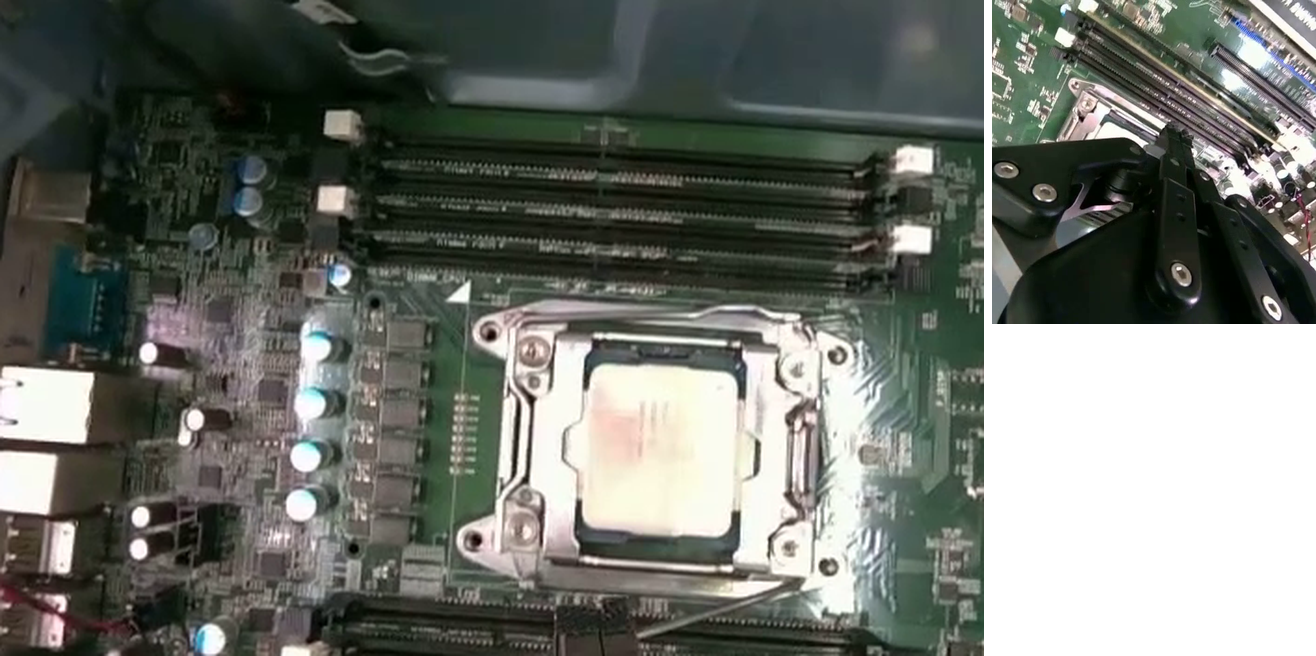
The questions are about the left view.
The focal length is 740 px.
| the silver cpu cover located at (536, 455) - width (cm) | 8.3 |
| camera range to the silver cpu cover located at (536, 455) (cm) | 19.2 |
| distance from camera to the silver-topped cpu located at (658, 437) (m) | 0.190 |
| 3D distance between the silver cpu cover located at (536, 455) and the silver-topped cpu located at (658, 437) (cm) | 3.2 |
